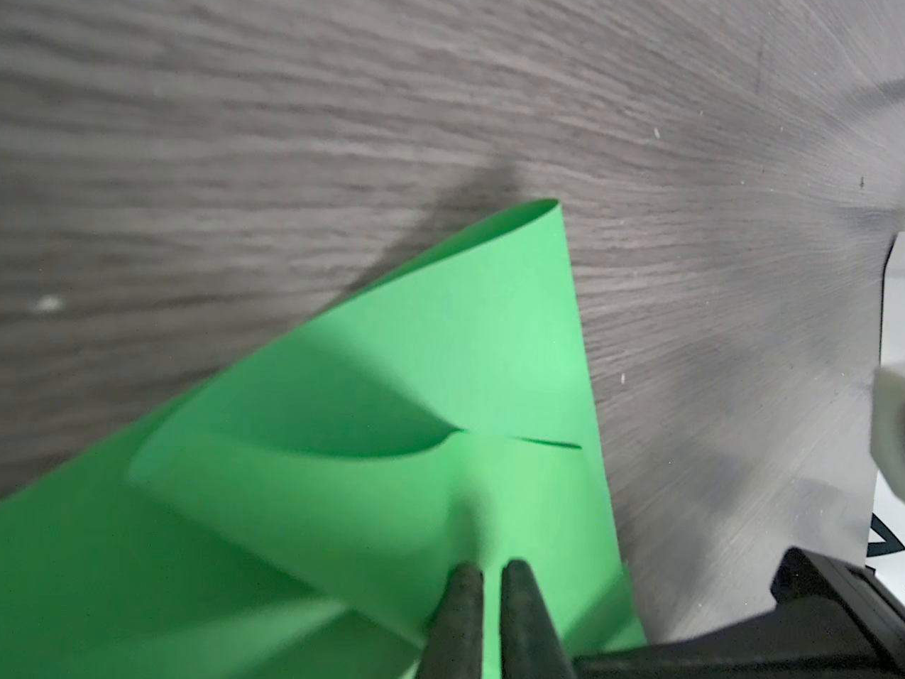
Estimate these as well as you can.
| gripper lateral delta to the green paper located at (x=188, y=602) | Left: 4cm |
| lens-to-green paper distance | 6cm |
